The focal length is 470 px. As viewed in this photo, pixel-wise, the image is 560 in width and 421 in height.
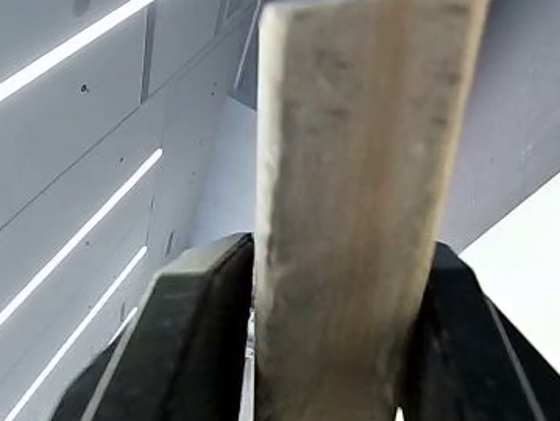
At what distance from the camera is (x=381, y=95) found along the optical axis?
60 mm

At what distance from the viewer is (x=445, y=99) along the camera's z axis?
0.198 ft

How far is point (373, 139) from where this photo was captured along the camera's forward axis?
0.202 feet

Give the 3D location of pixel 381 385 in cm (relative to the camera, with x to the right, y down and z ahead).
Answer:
(1.6, 2.8, 7.4)

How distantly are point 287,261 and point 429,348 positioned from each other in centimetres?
2.4

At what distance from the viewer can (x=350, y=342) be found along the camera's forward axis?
0.071 meters

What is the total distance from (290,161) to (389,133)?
0.044 ft

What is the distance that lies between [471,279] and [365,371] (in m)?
0.022

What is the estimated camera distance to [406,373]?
0.243 ft

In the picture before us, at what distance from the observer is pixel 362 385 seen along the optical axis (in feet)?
0.245

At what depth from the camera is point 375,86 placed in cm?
6.0

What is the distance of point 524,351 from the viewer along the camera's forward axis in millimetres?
62

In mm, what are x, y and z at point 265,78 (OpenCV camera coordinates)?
(-2, -17, 60)

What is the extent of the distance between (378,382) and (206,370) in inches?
1.08

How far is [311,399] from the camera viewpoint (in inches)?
2.99

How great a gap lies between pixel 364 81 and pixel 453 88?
1.2 centimetres

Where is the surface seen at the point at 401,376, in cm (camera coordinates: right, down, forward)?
(1.9, 2.6, 7.4)
